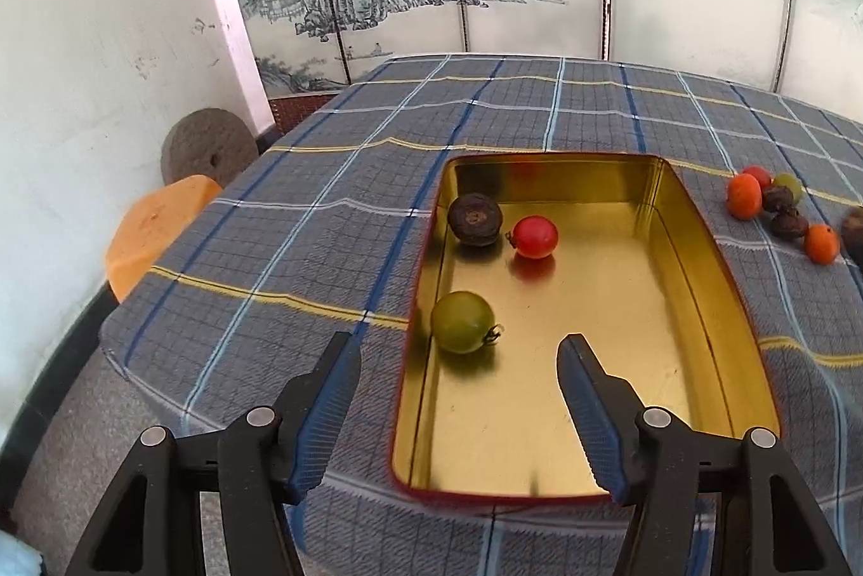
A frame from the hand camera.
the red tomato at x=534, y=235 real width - 3 centimeters
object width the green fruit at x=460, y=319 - 4 centimeters
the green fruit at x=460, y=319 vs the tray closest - the green fruit
